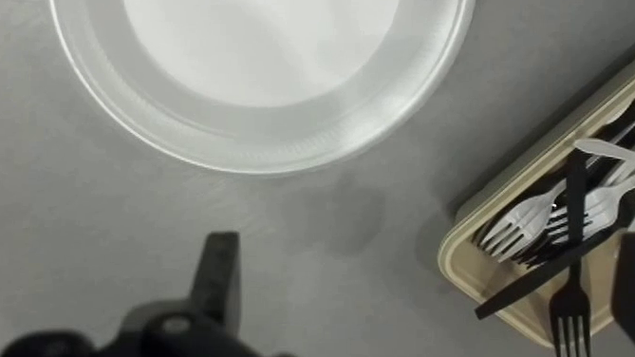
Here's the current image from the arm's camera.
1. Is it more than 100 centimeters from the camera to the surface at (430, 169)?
No
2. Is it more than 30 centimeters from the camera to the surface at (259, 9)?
Yes
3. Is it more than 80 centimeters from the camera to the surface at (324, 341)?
No
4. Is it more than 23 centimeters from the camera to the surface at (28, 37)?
Yes
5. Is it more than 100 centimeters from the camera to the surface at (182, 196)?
No
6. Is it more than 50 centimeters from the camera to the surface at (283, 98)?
No
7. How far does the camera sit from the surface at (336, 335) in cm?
Approximately 54 centimeters
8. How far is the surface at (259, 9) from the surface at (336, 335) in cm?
Approximately 27 centimeters
